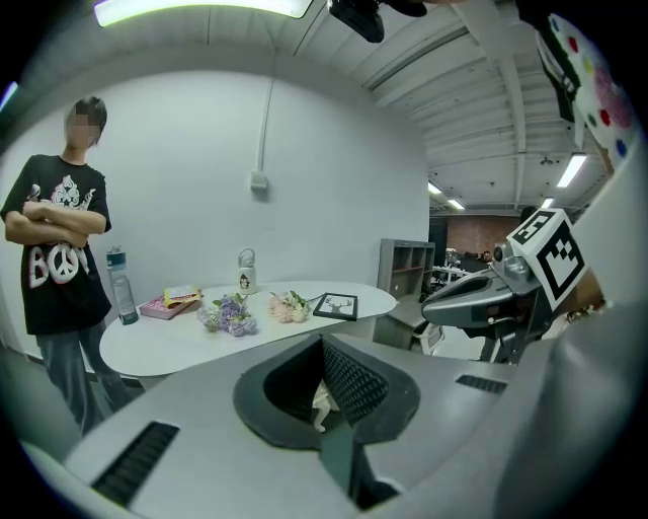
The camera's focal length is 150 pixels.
1. What's the camera depth reading for the spot at column 323, row 180 (cm)? Use a full sentence.
The scene depth at the spot at column 323, row 180 is 93.6 centimeters.
2. What's the camera depth reading for the spot at column 351, row 239 (cm)? Use a full sentence.
The scene depth at the spot at column 351, row 239 is 109.9 centimeters.
3. What's the camera depth reading for the spot at column 330, row 282 (cm)? Use a full sentence.
The scene depth at the spot at column 330, row 282 is 90.0 centimeters.
